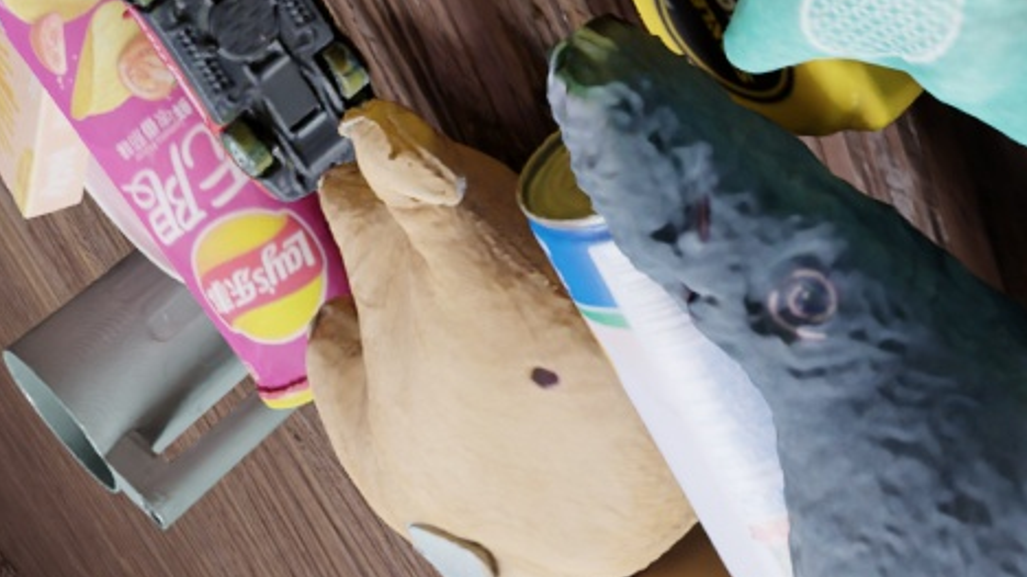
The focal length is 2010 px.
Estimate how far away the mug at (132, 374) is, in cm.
92.5
